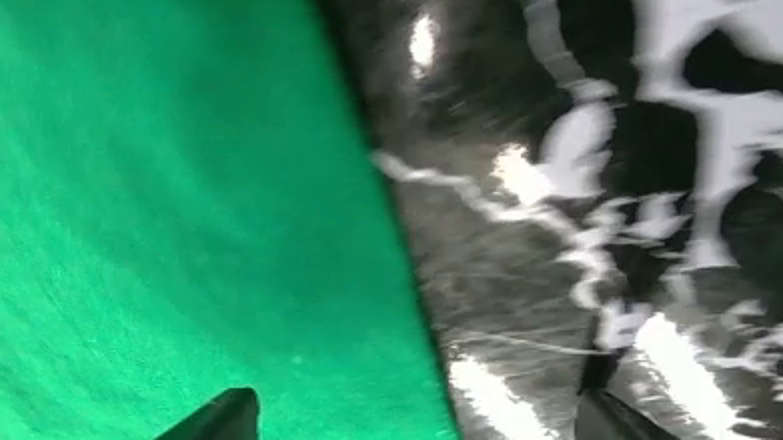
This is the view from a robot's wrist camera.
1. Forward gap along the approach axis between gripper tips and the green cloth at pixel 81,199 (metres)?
0.022 metres.
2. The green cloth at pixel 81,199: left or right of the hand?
Left.
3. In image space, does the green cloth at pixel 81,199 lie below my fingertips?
No.
